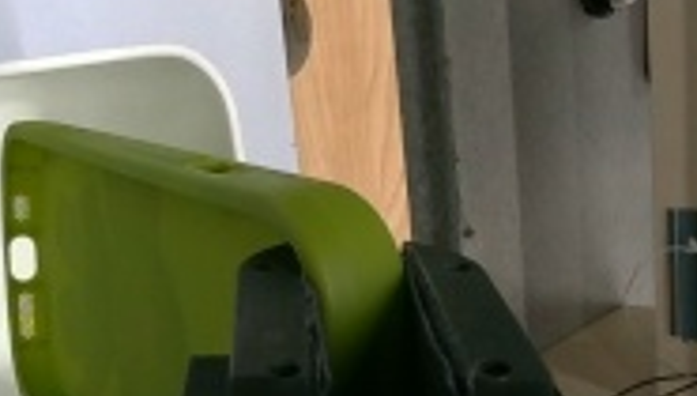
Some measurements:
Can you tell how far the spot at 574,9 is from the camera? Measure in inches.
72.1 inches
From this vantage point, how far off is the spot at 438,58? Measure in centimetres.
148.8 centimetres
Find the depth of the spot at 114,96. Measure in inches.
9.1 inches
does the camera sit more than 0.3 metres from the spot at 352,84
Yes
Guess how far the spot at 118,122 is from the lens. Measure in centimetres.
24.3 centimetres
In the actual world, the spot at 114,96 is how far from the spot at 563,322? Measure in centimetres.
171.4 centimetres
